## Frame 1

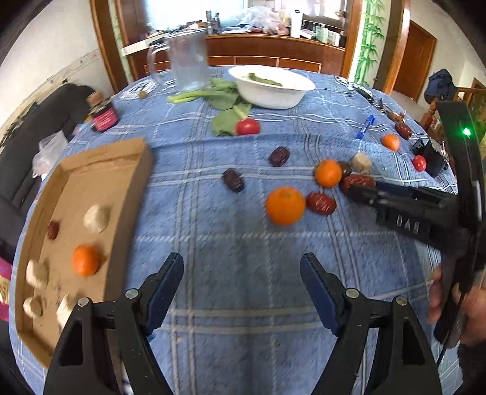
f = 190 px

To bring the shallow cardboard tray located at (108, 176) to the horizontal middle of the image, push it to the right.
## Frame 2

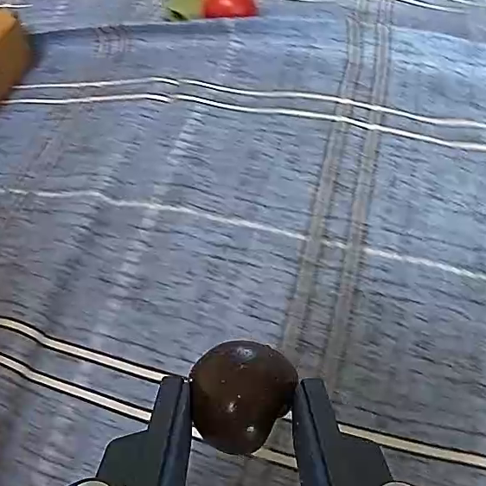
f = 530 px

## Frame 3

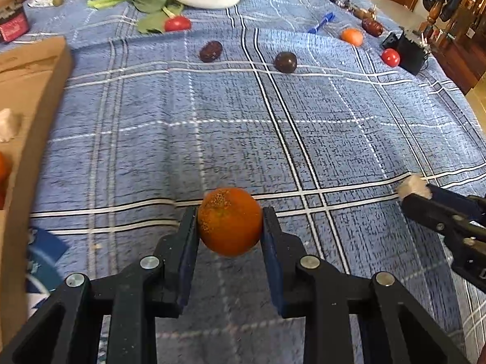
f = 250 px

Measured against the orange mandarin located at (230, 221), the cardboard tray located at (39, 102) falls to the left in the image.
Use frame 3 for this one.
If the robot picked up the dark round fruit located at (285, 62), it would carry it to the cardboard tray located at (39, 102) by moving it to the left in the frame.
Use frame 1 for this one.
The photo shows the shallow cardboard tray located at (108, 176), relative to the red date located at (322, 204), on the left.
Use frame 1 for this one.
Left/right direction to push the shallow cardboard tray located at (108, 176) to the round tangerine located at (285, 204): right.
